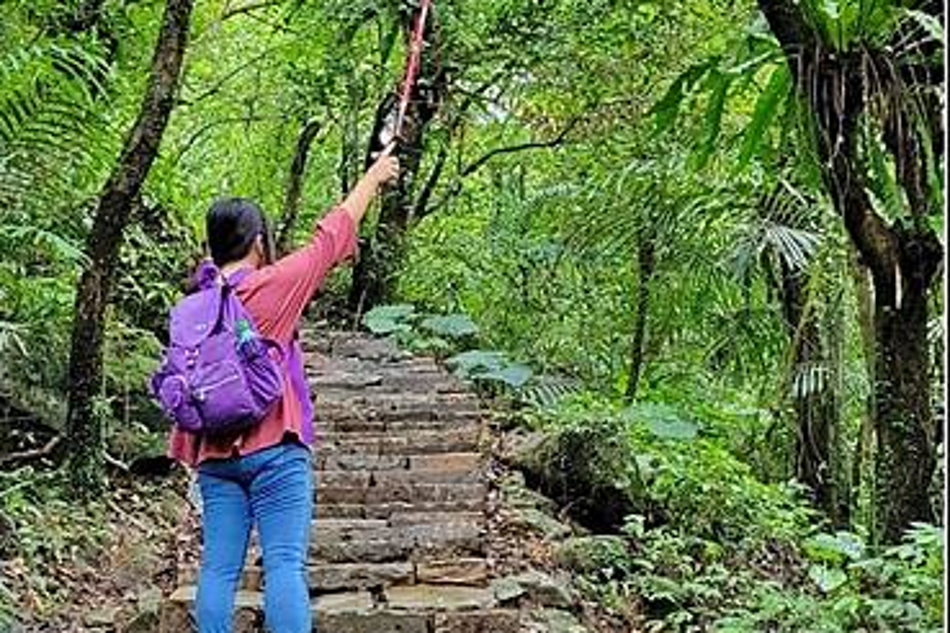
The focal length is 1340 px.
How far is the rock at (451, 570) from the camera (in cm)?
563.3
